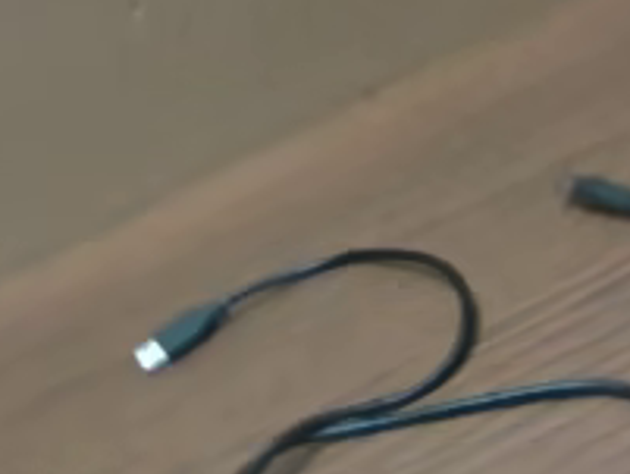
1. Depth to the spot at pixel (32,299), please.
Looks like 23.2 in.
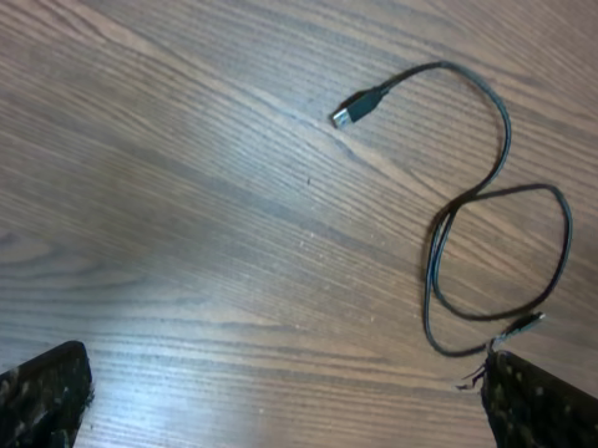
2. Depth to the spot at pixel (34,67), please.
Looks like 10.4 in.
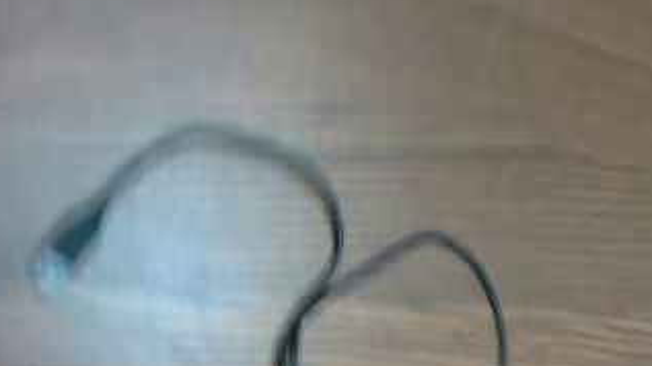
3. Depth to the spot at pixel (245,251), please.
Looks like 15.0 in.
